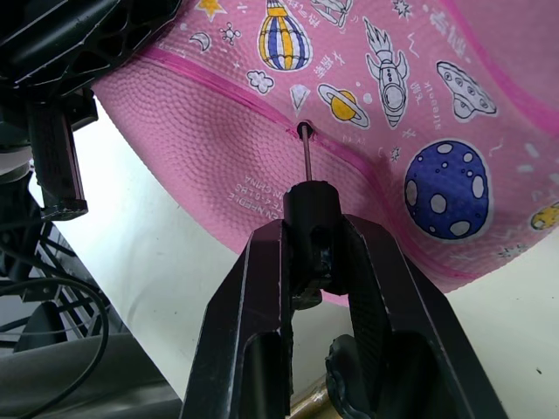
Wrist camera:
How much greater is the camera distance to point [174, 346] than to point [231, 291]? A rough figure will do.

Point [174, 346] is 7 inches farther back.

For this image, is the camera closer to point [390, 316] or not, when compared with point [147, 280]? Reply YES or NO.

YES

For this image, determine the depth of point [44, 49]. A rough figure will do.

Approximately 4 inches.

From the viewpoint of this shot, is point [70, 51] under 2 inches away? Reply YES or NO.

NO

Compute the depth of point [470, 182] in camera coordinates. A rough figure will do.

Depth: 3 inches.

